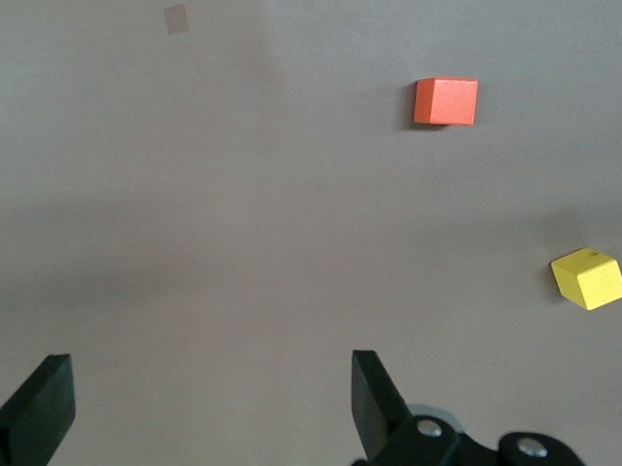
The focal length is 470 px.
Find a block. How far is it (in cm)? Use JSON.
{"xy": [588, 275], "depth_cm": 54.5}
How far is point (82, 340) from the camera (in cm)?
58.8
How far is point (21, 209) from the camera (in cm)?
55.8
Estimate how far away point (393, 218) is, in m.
0.57
